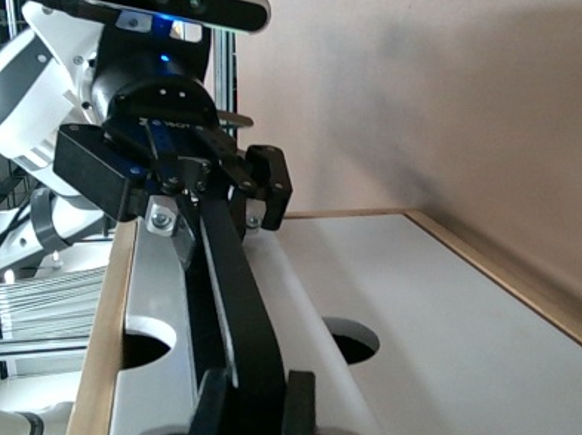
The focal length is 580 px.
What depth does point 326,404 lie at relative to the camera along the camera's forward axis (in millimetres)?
172

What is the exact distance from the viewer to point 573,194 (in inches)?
9.56

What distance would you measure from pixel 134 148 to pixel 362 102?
0.895ft

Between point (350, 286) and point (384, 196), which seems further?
point (384, 196)

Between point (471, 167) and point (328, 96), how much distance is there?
0.310 m

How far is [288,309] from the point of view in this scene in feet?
0.747

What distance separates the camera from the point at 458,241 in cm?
32.3

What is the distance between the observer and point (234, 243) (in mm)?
207

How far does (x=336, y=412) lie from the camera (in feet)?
0.551

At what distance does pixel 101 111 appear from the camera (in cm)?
31.1

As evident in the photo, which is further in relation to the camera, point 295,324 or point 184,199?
point 184,199

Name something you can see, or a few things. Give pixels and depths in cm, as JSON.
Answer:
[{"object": "handle", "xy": [240, 314], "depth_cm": 16.6}]

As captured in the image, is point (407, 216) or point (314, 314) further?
point (407, 216)

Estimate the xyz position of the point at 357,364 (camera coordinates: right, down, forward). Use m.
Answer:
(0.024, 0.052, 0.205)

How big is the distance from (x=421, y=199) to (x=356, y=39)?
194 millimetres

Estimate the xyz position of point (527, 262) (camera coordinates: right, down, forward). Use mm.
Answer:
(116, 22, 278)

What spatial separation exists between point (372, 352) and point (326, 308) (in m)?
0.031

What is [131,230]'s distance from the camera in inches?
12.63
